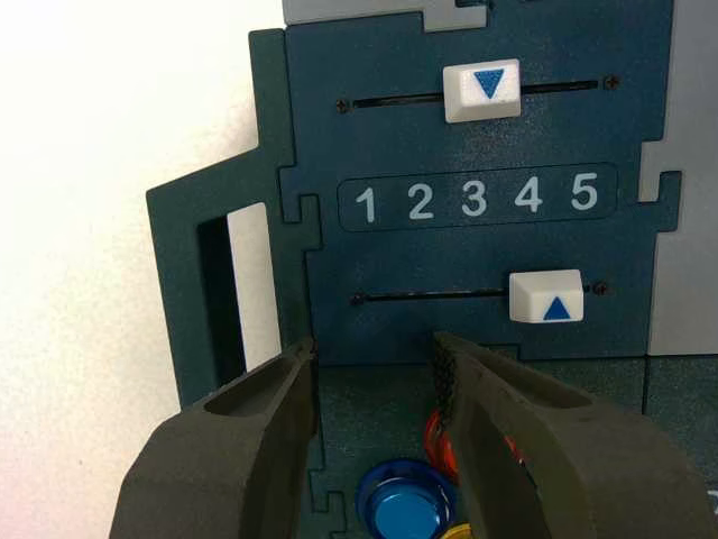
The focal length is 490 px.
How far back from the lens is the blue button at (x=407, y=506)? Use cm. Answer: 15.5cm
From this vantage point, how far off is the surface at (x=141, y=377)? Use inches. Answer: 10.1in
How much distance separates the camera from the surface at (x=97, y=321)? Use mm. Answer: 251mm
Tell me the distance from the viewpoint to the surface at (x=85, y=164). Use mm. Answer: 231mm
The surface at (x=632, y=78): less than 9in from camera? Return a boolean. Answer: True
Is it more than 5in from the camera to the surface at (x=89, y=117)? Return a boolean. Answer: True
